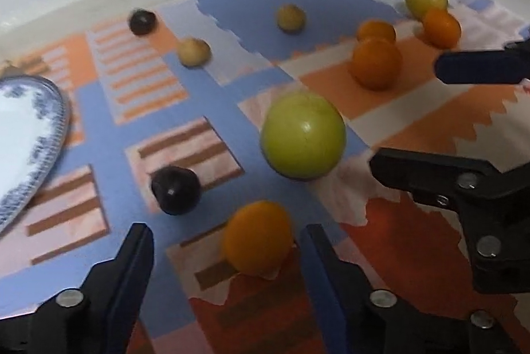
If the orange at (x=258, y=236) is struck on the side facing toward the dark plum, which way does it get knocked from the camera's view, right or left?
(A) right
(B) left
A
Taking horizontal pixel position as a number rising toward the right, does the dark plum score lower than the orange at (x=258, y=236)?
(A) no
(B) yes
B
